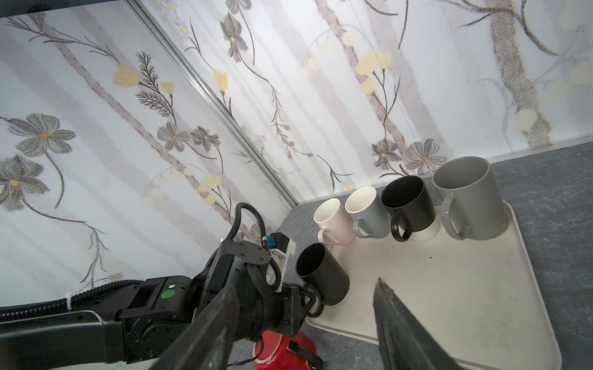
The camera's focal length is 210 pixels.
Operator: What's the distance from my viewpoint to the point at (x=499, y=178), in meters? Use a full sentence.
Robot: The camera is separated from the point at (x=499, y=178) by 0.43 m.
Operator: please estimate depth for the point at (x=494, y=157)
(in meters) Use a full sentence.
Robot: Measured from the camera, the point at (x=494, y=157) is 0.48 m away.
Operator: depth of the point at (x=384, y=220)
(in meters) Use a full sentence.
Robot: The range from the camera to the point at (x=384, y=220) is 0.48 m.
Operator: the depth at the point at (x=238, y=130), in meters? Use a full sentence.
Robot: The distance between the camera and the point at (x=238, y=130) comes out to 0.89 m.
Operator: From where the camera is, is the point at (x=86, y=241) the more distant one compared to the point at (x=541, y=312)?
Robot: Yes.
